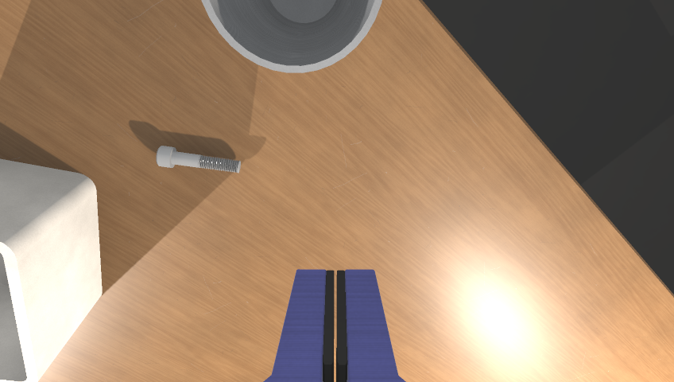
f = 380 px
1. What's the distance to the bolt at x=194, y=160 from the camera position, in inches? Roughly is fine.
11 in
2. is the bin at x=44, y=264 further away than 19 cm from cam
yes
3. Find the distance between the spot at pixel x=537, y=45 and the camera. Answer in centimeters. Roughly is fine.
114 cm
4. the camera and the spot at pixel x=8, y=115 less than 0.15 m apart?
no
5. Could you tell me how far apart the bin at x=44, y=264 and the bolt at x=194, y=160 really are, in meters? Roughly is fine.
0.12 m
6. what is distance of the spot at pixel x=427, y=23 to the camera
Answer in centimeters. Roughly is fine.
25 cm
